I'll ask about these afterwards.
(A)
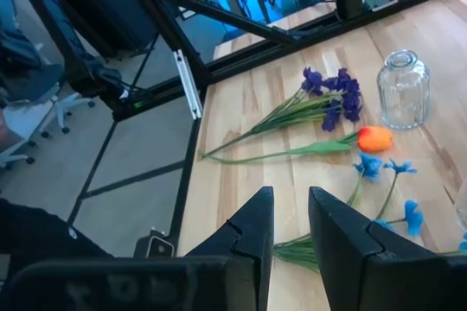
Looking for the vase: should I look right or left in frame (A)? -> right
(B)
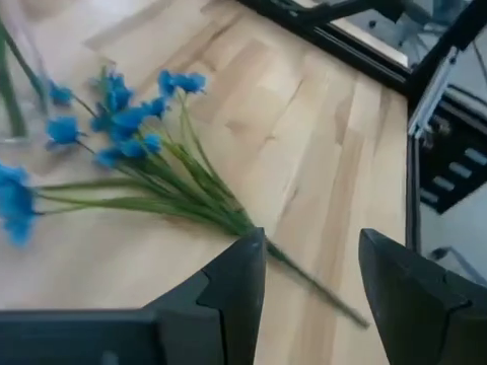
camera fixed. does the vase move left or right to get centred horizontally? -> right
